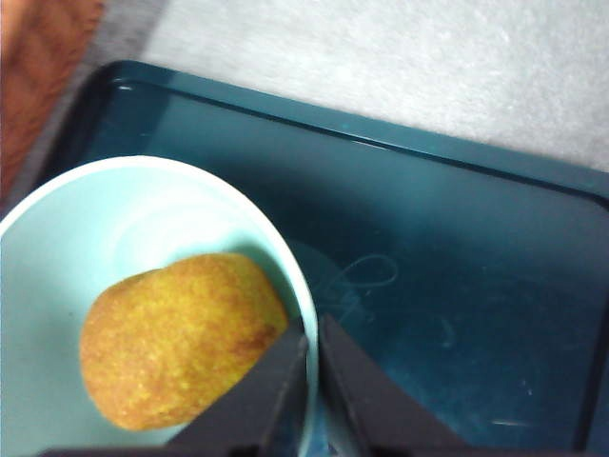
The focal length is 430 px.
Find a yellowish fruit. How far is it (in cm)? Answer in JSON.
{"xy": [176, 337], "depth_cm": 12.9}
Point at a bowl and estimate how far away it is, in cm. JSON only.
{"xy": [57, 248], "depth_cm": 15.4}
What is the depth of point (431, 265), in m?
0.171
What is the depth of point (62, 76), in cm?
22.3
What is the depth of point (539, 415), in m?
0.152
